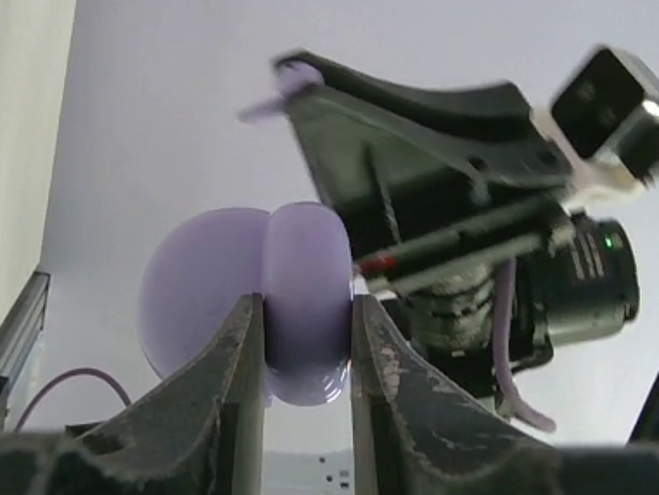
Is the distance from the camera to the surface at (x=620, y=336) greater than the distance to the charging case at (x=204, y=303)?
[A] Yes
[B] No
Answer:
[A]
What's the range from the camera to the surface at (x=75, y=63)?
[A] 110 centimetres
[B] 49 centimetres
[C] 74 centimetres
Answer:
[C]
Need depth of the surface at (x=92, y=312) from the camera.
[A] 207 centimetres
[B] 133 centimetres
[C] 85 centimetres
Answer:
[C]
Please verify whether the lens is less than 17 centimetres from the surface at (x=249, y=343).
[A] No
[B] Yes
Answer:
[B]
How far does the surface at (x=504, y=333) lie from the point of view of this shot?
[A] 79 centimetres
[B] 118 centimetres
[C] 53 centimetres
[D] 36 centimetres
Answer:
[D]
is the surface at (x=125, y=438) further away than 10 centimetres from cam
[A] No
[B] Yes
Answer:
[A]
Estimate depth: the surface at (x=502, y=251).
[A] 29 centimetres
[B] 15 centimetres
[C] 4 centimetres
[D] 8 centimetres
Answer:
[A]
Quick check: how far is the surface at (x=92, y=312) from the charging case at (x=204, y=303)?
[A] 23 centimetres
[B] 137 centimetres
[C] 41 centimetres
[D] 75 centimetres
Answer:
[D]
